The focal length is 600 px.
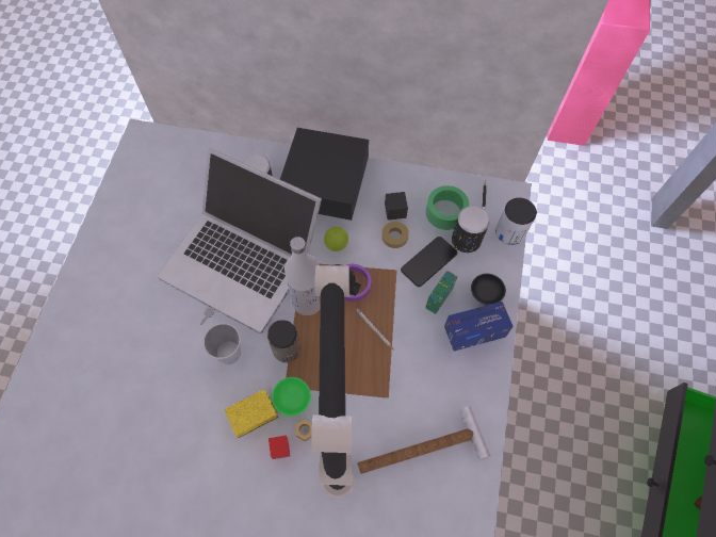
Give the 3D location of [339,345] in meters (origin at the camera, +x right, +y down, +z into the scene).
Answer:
(-0.030, 0.124, 0.967)

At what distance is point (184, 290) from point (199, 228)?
176 millimetres

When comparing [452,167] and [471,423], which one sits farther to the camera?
[452,167]

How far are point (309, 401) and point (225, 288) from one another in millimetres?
355

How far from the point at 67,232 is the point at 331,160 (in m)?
1.54

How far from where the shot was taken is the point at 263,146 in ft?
5.47

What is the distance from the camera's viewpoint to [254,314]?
4.711ft

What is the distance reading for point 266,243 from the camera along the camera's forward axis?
4.969ft

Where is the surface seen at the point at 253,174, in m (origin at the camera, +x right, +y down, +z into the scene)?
(-0.251, -0.226, 1.422)

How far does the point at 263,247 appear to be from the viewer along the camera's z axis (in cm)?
151.5

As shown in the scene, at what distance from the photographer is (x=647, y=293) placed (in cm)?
242.0

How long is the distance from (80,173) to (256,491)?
195.3 centimetres

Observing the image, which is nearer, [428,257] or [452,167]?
[428,257]

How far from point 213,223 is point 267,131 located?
0.41 meters

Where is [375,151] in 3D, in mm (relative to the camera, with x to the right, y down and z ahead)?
(51, -348, 1802)

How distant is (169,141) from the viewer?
167.3 centimetres

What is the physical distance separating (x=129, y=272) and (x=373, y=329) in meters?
0.64

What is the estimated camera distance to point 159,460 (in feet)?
4.26

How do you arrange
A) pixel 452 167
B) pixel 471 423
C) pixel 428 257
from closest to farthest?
pixel 471 423 < pixel 428 257 < pixel 452 167

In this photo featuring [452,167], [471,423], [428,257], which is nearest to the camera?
[471,423]

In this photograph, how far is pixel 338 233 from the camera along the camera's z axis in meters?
1.48

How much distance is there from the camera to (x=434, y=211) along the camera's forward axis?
4.995 ft
